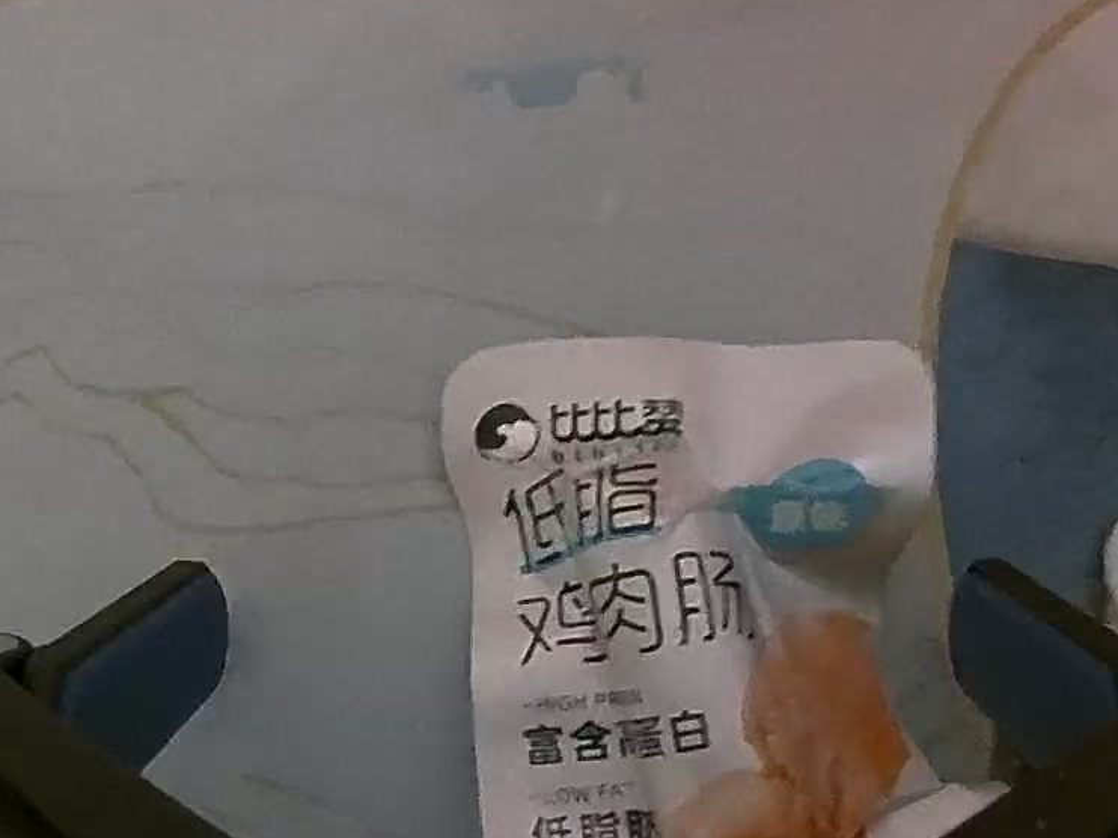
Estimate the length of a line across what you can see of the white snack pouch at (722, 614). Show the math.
True span ≈ 6.0 cm
Edge pixels: (470, 614), (883, 614)
Span in pixels = 883 - 470 = 413 px
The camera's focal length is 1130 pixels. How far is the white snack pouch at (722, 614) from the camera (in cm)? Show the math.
Depth = focal length × true span / span in pixels = 1130 × 6.0 / 413 = 16.4 cm
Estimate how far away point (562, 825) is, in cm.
13.2
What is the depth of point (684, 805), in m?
0.13
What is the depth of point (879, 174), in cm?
19.1
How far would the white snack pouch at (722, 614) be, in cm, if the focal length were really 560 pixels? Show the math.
Depth = focal length × true span / span in pixels = 560 × 6.0 / 413 = 8.1 cm
